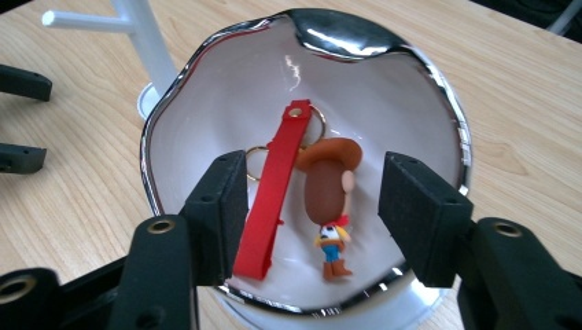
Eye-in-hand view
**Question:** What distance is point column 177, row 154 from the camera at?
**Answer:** 14.2 cm or so.

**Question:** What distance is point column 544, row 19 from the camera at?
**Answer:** 130.8 cm or so.

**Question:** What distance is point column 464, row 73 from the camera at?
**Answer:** 26.3 cm or so.

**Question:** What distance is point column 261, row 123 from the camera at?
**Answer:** 18.4 cm or so.

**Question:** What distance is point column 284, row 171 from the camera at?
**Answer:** 15.9 cm or so.

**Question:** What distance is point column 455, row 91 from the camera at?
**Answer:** 25.2 cm or so.

